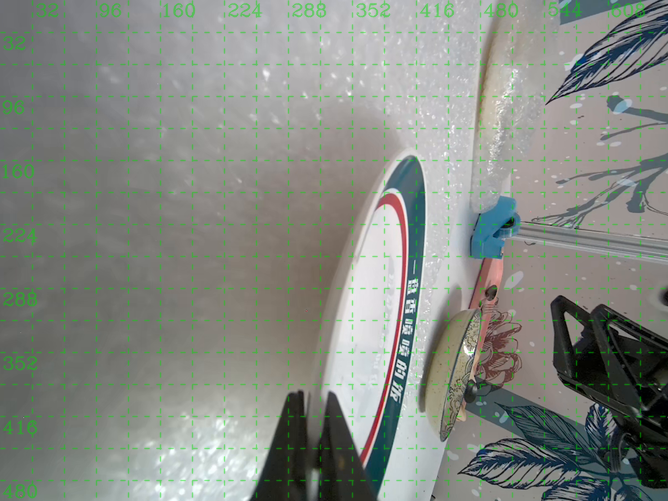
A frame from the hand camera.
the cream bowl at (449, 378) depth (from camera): 0.356 m.
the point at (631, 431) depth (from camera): 0.302 m.
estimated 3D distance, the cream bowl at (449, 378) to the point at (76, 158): 0.393 m.
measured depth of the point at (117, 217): 0.067 m.
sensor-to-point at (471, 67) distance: 0.290 m.
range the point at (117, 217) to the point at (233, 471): 0.117 m.
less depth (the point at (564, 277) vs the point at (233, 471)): The point at (233, 471).
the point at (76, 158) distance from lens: 0.058 m.
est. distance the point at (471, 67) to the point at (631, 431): 0.368 m.
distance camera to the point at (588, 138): 0.590 m.
